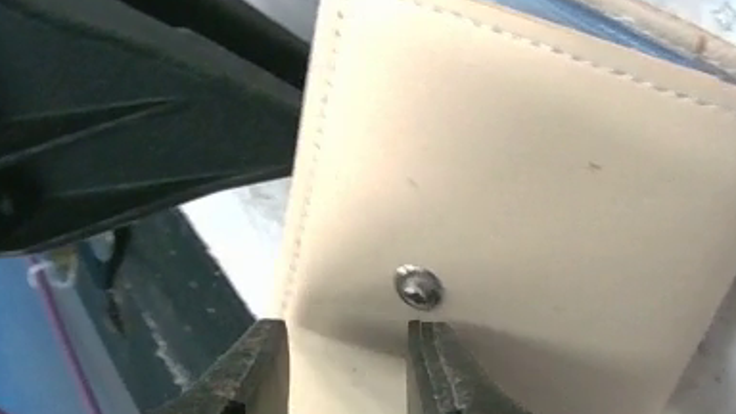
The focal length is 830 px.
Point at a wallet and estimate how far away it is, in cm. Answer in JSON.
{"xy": [552, 142], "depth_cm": 12.5}
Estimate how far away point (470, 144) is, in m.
0.129
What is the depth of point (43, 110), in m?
0.169
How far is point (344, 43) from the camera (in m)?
0.127
